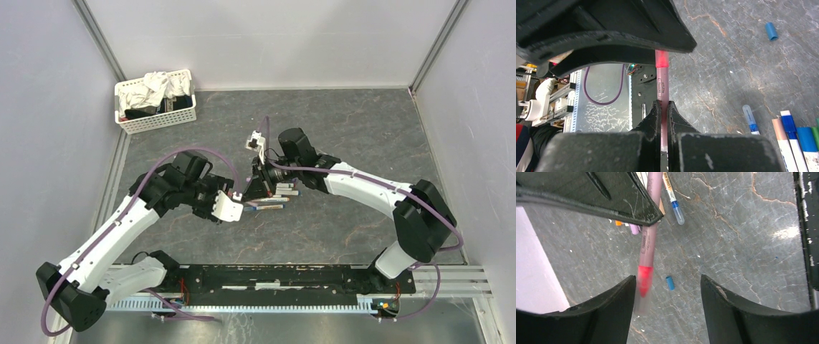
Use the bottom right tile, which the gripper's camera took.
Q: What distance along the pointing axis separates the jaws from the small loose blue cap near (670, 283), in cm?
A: 9.6 centimeters forward.
